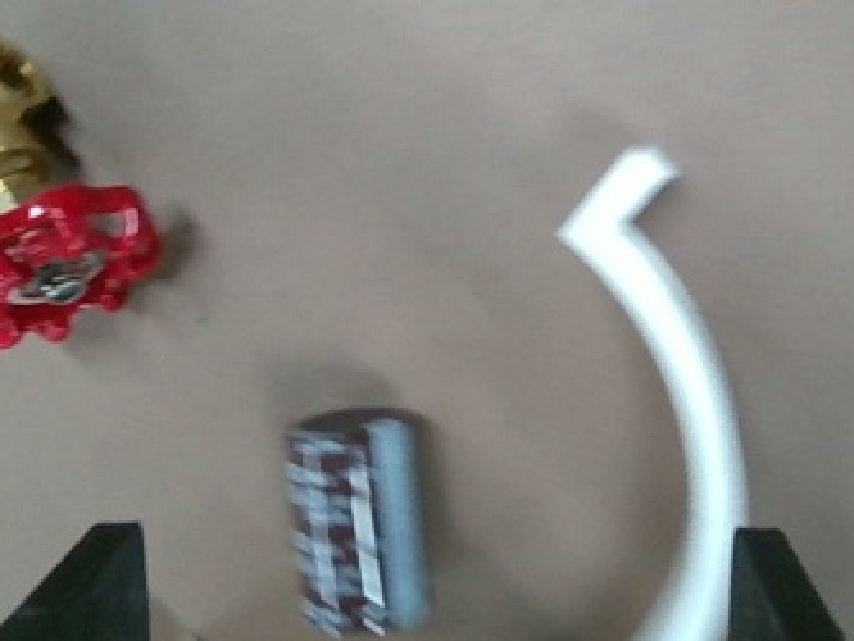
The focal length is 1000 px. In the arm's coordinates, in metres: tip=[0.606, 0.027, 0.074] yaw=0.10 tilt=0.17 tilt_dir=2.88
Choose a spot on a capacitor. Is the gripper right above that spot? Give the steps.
Capacitor: pixel (357, 519)
Going straight down, the gripper lands at: (512, 446)
Gap right in the image ≈ -0.032 m
Gap up in the image ≈ -0.012 m
Image right, in the arm's axes = (cos(yaw), sin(yaw)) = (cos(0.10), sin(0.10)) = (0.995, 0.100)
Image up, in the arm's axes = (-sin(yaw), cos(yaw)) = (-0.100, 0.995)
Move = gap right × image right + gap up × image up = -0.032 × (0.995, 0.100) + (-0.012) × (-0.100, 0.995) = (-0.031, -0.015) m
Target = tip + move = (0.606, 0.027) + (-0.031, -0.015) = (0.575, 0.012) m
Length of the move = √((-0.031)² + (-0.015)²) = 0.034 m
Lined up (within 0.02 m)? 0.034 ≥ 0.02, so no
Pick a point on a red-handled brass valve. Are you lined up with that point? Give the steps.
Red-handled brass valve: pixel (21, 237)
Going straight down, the gripper lands at: (512, 446)
Gap right in the image ≈ -0.101 m
Gap up in the image ≈ 0.055 m
Image right, in the arm's axes = (cos(yaw), sin(yaw)) = (cos(0.10), sin(0.10)) = (0.995, 0.100)
Image up, in the arm's axes = (-sin(yaw), cos(yaw)) = (-0.100, 0.995)
Move = gap right × image right + gap up × image up = -0.101 × (0.995, 0.100) + 0.055 × (-0.100, 0.995) = (-0.106, 0.045) m
Target = tip + move = (0.606, 0.027) + (-0.106, 0.045) = (0.500, 0.072) m
Length of the move = √((-0.106)² + 0.045²) = 0.115 m
Lined up (within 0.02 m)? 0.115 ≥ 0.02, so no
